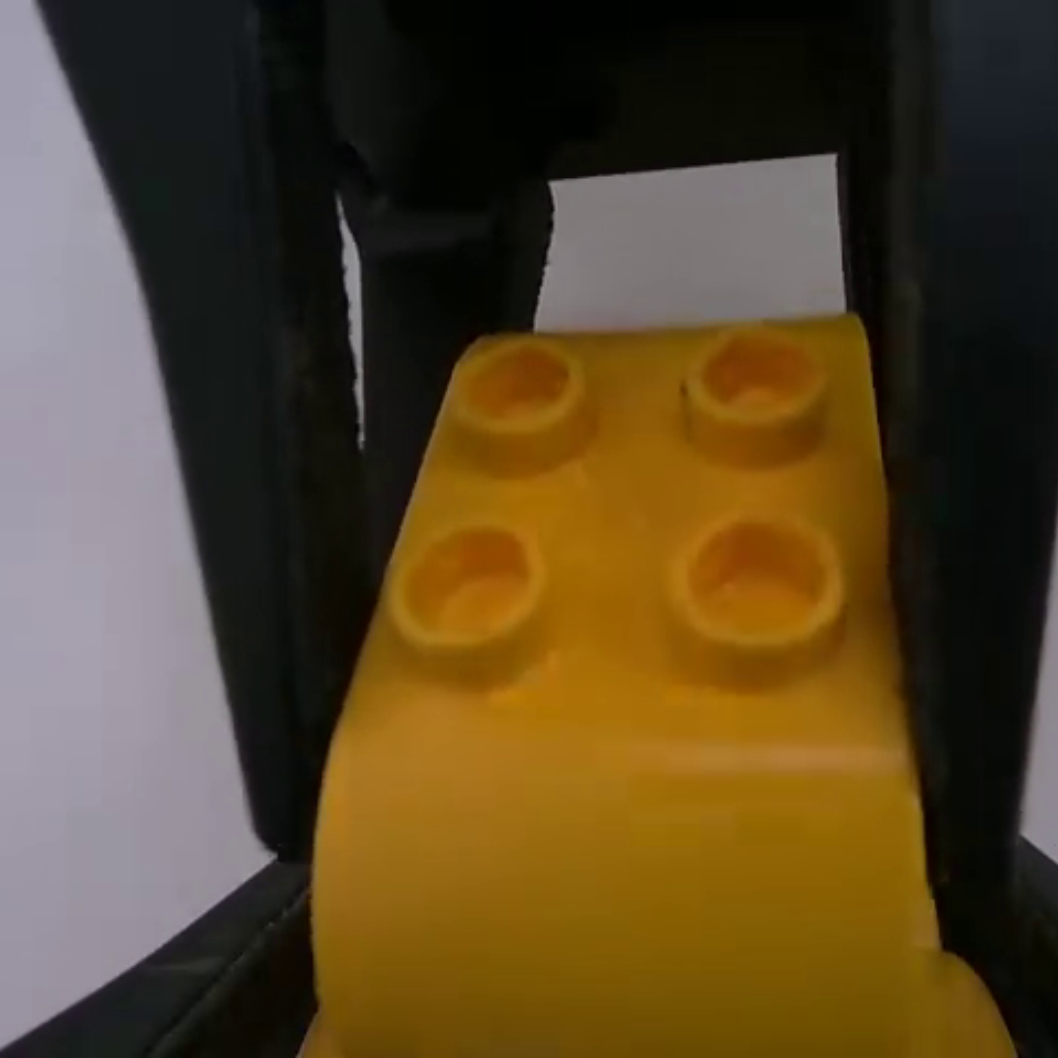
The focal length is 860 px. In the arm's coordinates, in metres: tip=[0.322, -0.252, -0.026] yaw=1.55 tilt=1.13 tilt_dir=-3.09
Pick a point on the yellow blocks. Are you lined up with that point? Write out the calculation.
Yellow blocks: pixel (631, 728)
Spot straight below the gripper: (653, 849)
Error right in the image ~ 0.006 m, ignoring height (the point only appears left of the landing spot because of the viewpoint)
Error up in the image ~ -0.010 m, ignoring height (the point only appears above the landing spot because of the viewpoint)
Image right, in the arm's axes = (cos(yaw), sin(yaw)) = (cos(1.55), sin(1.55)) = (0.021, 1.000)
Image up, in the arm's axes = (-sin(yaw), cos(yaw)) = (-1.000, 0.021)
Move = error right * image right + error up * image up = 0.006 * (0.021, 1.000) + (-0.010) * (-1.000, 0.021) = (0.010, 0.006) m
New position = tip + move = (0.322, -0.252) + (0.010, 0.006) = (0.332, -0.246) m
Length of the move = sqrt(0.010**2 + 0.006**2) = 0.012 m
Lined up (within 0.02 m)? 0.012 < 0.02, so yes
